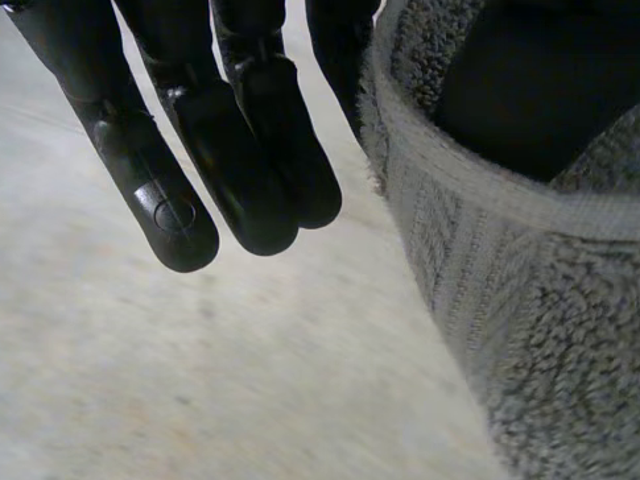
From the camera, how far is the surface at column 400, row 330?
roughly 20.4 inches
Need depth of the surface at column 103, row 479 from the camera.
roughly 22.1 inches
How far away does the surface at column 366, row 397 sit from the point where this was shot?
roughly 19.8 inches
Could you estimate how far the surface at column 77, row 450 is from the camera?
roughly 23.1 inches
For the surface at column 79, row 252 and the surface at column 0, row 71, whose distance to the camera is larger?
the surface at column 0, row 71
